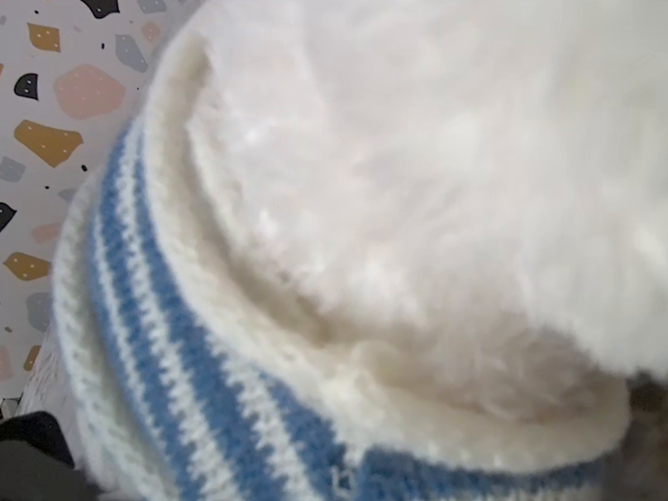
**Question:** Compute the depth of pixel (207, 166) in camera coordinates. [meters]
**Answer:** 0.095 m

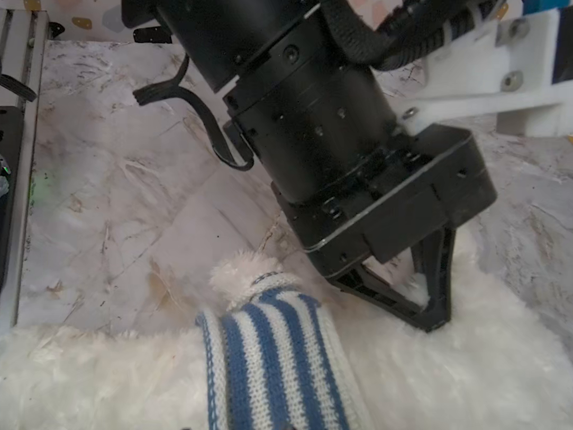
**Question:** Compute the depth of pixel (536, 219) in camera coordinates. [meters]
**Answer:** 0.449 m

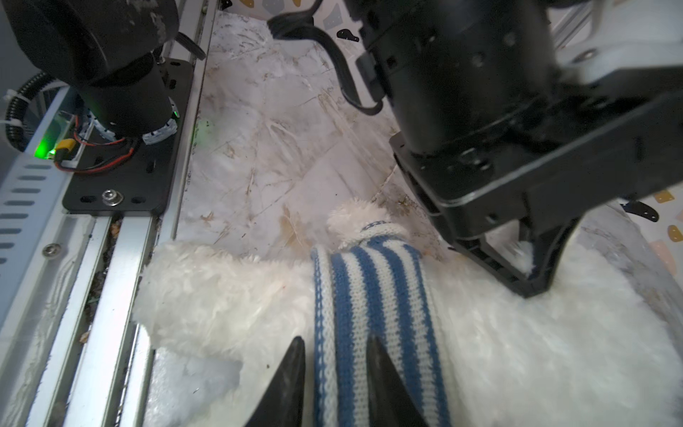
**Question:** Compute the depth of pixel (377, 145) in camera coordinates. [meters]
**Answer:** 0.337 m

